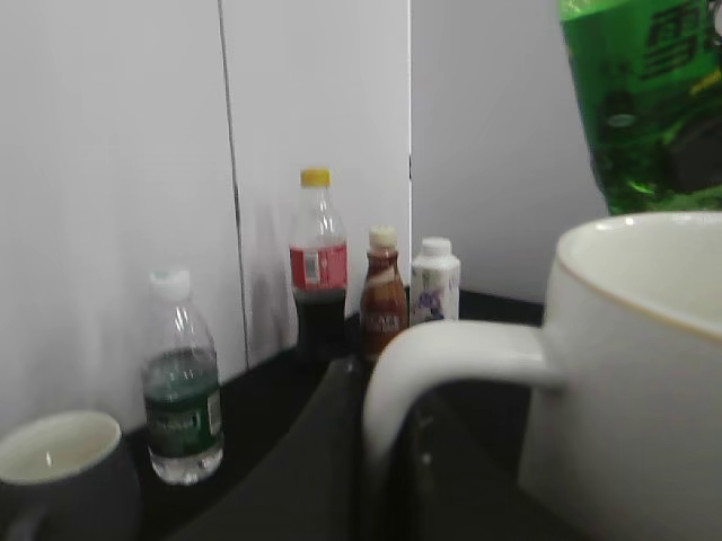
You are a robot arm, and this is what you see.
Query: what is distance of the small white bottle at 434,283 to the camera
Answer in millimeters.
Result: Around 711 millimeters.
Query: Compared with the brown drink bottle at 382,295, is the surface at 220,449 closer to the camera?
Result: Yes.
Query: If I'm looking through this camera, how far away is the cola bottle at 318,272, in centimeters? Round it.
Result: Around 58 centimeters.
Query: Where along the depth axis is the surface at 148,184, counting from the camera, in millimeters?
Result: Around 510 millimeters.
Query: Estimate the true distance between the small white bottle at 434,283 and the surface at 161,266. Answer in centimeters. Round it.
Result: Around 34 centimeters.
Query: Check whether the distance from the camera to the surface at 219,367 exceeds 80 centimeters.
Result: No.
